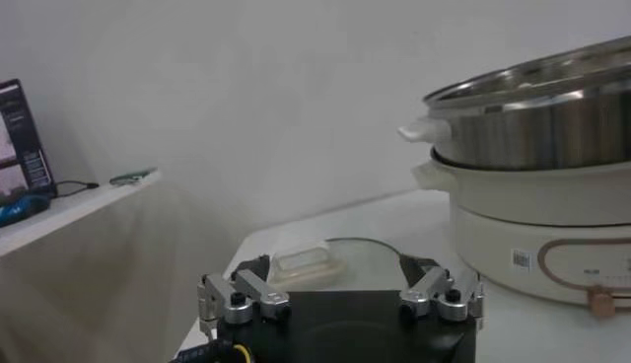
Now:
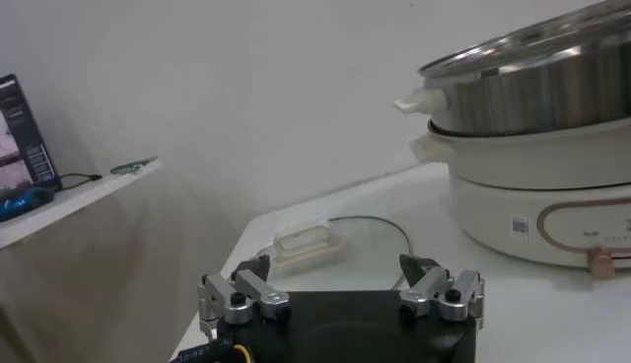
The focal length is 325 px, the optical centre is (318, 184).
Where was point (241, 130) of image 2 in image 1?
[242, 145]
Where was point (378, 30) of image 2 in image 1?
[382, 54]
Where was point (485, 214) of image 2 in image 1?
[485, 245]
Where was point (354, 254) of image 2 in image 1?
[352, 277]
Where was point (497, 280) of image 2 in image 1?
[497, 311]
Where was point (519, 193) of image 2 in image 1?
[519, 227]
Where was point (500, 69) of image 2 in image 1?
[504, 106]
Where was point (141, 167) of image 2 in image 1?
[140, 178]
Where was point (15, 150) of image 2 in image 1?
[12, 154]
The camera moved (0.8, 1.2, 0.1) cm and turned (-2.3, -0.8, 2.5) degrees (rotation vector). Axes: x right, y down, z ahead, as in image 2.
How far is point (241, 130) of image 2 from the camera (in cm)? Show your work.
Match in image 1: (242, 145)
Lens distortion: small
With the camera's turn undone = (242, 145) rotated by (2.3, 0.8, -2.5) degrees = (244, 135)
Disparity in y = 135 - 130 = 5 px, too small to triangulate
Depth: about 73.1 cm
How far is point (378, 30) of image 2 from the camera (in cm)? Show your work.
Match in image 1: (382, 54)
Lens distortion: small
With the camera's turn undone = (382, 54) rotated by (2.3, 0.8, -2.5) degrees = (382, 35)
Disparity in y = 35 - 30 = 5 px, too small to triangulate
Depth: about 65.0 cm
